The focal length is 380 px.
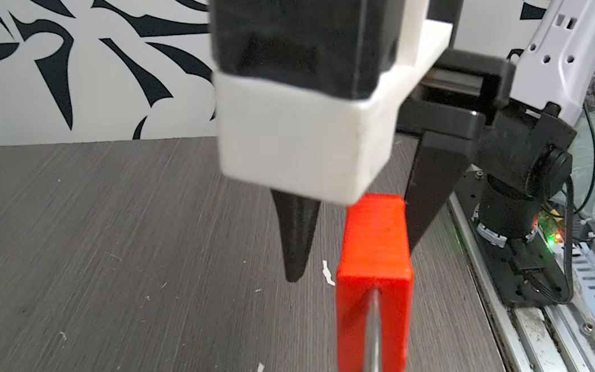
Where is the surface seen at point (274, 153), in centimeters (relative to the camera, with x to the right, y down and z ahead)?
(-0.3, -0.5, 7.3)

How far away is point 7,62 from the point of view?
0.67 meters

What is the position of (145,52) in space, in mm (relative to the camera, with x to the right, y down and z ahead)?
(-224, -190, 647)

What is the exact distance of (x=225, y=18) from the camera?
0.216 ft

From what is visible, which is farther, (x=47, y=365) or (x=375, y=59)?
(x=47, y=365)

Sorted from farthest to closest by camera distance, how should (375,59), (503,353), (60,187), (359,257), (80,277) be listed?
(60,187), (80,277), (503,353), (359,257), (375,59)

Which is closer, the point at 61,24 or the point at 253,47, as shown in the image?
the point at 253,47

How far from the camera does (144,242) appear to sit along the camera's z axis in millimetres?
472

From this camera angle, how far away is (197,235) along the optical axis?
18.50 inches

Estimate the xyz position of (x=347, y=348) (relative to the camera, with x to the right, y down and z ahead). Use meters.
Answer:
(0.015, 0.043, 0.105)

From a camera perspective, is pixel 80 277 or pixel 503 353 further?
pixel 80 277

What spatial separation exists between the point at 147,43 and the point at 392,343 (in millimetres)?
639

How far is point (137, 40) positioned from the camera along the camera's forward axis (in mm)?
637

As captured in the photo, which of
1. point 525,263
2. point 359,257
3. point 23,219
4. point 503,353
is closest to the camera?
point 359,257

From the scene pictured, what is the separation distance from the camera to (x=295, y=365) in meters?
0.33

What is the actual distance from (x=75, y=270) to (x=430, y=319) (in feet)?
1.24

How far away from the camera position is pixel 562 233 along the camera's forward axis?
39.4 cm

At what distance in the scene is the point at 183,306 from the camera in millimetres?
393

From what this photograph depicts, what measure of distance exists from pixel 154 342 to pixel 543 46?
42.1 cm

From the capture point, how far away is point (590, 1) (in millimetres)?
276

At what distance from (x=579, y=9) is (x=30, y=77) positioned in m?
0.75

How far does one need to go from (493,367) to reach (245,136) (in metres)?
0.32

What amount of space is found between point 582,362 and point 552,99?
213 millimetres
